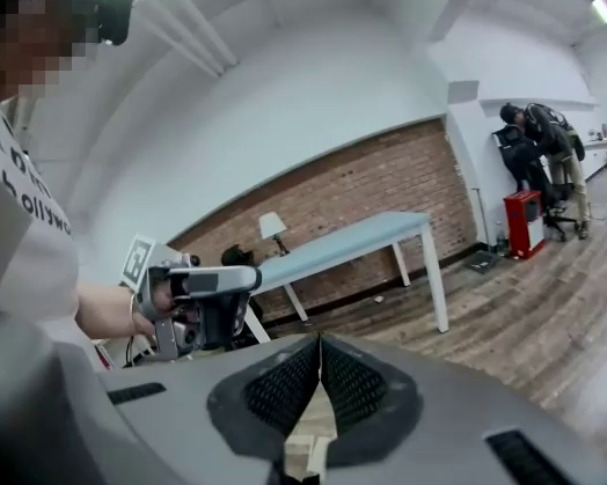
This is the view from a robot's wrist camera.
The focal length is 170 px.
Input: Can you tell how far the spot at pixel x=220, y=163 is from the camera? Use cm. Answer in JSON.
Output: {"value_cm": 153.8}
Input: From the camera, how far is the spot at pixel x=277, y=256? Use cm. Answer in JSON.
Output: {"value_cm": 164.1}
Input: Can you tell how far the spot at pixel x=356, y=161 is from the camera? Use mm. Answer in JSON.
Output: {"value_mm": 1443}
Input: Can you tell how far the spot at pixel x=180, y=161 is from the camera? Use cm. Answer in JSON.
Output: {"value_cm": 161.1}
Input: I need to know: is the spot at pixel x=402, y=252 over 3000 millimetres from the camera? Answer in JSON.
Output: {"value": false}
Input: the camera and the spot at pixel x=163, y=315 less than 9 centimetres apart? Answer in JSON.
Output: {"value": false}
